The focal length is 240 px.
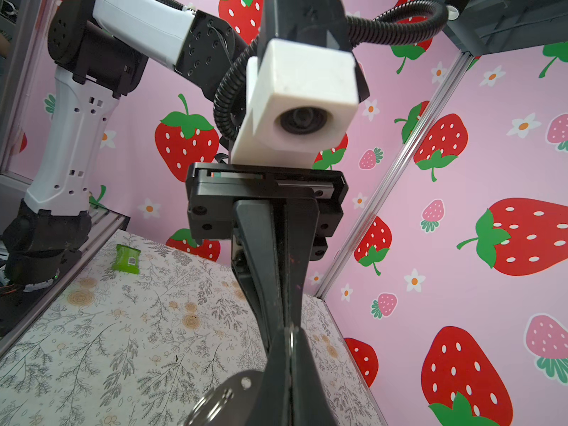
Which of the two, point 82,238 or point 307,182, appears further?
point 82,238

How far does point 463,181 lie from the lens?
648 mm

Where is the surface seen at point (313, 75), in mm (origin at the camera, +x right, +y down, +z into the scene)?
(10, -43, 78)

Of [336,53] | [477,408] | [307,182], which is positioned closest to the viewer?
[336,53]

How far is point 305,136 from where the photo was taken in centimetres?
10.4

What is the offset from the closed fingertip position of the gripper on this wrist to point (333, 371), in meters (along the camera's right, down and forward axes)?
(0.127, 0.335, 0.526)

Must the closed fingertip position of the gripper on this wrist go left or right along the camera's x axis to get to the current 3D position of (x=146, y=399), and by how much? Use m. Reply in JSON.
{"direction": "left", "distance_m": 0.208}

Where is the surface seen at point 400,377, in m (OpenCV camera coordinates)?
(0.297, 0.390, 0.603)

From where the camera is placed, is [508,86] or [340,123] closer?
[340,123]

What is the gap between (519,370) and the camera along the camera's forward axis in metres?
0.429

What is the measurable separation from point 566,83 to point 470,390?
2.208 ft

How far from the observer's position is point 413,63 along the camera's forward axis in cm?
75.9

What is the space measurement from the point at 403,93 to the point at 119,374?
98.5 centimetres

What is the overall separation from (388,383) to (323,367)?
17.9 cm

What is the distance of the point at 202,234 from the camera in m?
0.169

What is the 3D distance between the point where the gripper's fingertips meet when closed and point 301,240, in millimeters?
50

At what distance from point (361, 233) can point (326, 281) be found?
0.227 meters

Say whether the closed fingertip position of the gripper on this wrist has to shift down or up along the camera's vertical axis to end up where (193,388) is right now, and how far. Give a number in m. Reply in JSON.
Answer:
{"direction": "down", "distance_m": 0.230}

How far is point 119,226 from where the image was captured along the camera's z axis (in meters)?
0.687

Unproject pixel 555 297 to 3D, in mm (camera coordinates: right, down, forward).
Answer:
(495, 144, 421)

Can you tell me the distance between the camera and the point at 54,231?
0.383 meters

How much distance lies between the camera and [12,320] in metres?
0.365

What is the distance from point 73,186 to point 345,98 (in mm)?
461

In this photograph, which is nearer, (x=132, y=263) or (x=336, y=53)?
(x=336, y=53)

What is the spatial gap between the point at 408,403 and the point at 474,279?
1.035 ft

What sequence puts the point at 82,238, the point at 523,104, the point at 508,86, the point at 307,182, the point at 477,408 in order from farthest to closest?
1. the point at 508,86
2. the point at 523,104
3. the point at 477,408
4. the point at 82,238
5. the point at 307,182

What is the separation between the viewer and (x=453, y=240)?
615 mm
